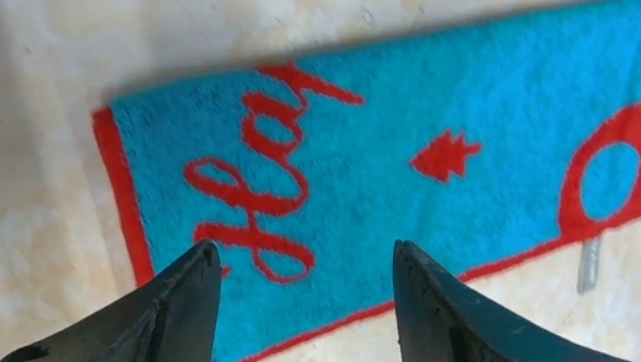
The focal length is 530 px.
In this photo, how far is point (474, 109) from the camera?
23.1 cm

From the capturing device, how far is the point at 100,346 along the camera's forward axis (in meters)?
0.075

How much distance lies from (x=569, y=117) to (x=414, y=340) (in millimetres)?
183

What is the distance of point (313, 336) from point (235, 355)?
0.126ft

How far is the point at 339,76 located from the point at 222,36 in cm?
4.4

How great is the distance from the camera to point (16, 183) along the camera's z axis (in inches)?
6.65

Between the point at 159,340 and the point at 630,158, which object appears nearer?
the point at 159,340

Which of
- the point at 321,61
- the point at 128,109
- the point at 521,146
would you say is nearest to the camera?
the point at 128,109

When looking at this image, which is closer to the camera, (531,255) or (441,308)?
(441,308)

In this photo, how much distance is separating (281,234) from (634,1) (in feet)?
0.642

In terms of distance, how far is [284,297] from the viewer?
0.729ft

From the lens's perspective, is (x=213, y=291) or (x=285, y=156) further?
(x=285, y=156)

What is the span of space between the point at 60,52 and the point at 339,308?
152mm

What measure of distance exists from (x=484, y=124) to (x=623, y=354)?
0.811 feet

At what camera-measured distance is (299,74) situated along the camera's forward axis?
188 mm

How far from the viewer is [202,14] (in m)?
0.176

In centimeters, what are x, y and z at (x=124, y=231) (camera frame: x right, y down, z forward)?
(-7.1, 1.8, 18.9)

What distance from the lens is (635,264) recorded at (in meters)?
0.344

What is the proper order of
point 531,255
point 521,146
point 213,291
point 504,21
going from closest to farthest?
point 213,291 < point 504,21 < point 521,146 < point 531,255

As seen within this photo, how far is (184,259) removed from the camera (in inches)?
4.91

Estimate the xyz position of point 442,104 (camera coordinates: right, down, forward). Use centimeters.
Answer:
(5.1, -3.2, 22.2)

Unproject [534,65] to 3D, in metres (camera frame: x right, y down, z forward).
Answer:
(0.094, -0.051, 0.236)

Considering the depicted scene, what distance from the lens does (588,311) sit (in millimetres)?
339
